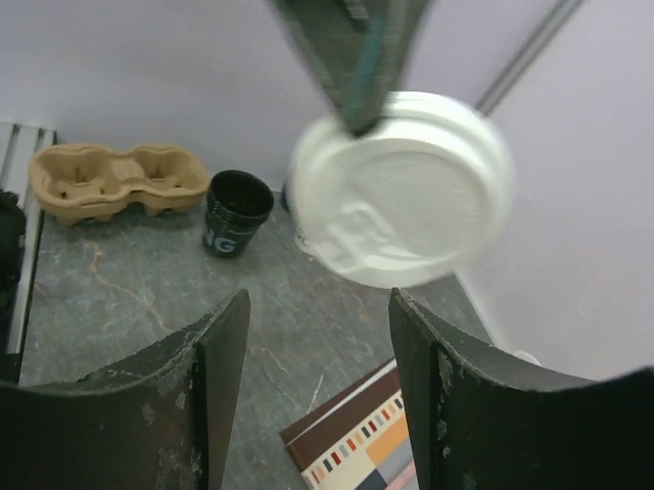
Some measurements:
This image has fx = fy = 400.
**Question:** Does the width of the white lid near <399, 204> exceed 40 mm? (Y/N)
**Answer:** Y

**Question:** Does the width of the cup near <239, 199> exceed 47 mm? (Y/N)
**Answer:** Y

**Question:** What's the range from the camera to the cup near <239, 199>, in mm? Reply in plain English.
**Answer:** The range from the camera to the cup near <239, 199> is 569 mm.

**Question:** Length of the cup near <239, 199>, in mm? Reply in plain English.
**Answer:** Measured end to end, the cup near <239, 199> is approximately 125 mm.

